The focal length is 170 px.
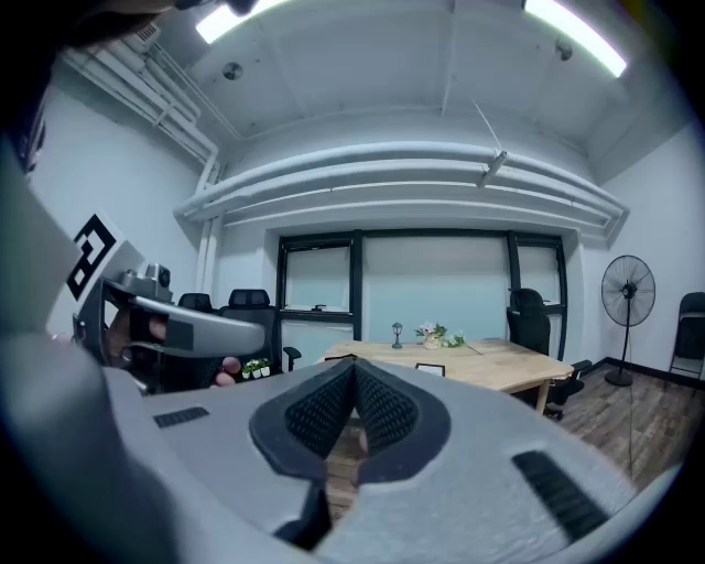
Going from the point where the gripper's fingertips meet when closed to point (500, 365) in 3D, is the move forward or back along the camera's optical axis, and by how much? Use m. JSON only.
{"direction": "forward", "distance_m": 0.550}

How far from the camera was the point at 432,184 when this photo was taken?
1204mm

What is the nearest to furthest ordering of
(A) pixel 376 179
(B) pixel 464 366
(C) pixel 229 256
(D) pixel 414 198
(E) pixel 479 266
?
(B) pixel 464 366
(A) pixel 376 179
(D) pixel 414 198
(E) pixel 479 266
(C) pixel 229 256

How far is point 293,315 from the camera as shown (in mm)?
1742

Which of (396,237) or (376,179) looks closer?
(376,179)

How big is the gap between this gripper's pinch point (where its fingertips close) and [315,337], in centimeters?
176.9

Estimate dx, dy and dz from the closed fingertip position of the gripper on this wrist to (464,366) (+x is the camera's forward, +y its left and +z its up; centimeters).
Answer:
(62.8, -58.7, -42.4)

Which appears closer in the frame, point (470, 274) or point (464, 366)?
point (464, 366)

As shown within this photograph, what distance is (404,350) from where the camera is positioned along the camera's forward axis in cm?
106.7

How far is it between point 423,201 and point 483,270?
3.162ft

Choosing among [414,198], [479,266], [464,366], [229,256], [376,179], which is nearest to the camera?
[464,366]

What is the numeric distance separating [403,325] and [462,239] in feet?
3.608

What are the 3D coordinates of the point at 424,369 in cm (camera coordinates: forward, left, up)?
(74.4, -34.8, -46.8)

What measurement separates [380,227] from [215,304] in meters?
2.088

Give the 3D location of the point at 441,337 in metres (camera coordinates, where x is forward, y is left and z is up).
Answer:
(1.064, -0.603, -0.428)

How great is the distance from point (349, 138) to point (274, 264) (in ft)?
5.188

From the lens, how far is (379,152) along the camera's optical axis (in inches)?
34.87

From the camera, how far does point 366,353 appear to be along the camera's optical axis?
104.0 cm

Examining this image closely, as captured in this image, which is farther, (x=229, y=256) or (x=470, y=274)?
(x=229, y=256)

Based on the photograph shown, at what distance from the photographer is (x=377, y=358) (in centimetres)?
94.7

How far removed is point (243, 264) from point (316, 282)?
0.829 metres

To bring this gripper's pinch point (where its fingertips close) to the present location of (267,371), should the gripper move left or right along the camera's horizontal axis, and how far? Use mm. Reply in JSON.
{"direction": "left", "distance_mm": 729}

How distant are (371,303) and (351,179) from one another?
1.161 meters

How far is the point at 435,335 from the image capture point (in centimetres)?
104.2

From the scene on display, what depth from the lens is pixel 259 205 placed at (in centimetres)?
149.8

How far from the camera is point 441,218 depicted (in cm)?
133.4

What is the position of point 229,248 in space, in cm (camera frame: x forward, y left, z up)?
(167.6, 149.9, 34.4)
